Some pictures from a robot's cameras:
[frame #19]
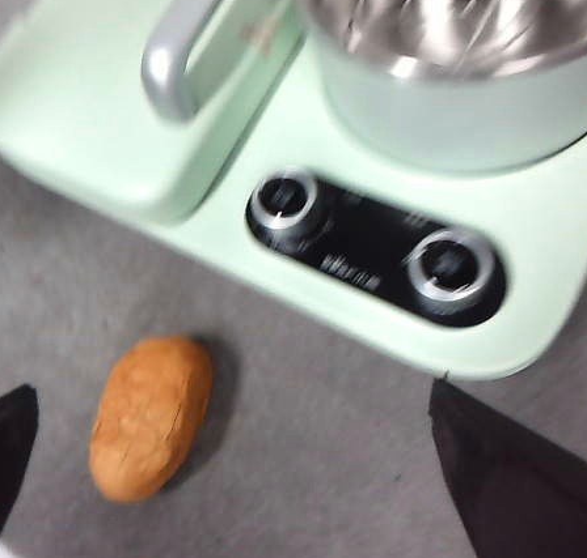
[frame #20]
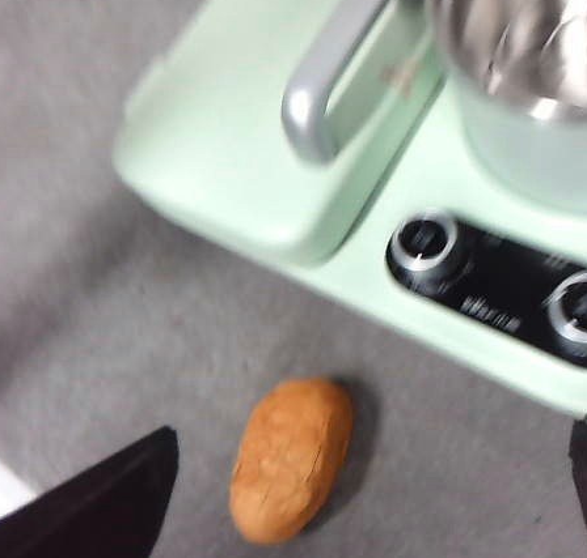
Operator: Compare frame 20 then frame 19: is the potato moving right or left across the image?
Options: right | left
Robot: left
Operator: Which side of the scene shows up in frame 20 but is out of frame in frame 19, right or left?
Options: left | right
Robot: left
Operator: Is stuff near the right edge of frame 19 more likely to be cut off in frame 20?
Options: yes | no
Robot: yes
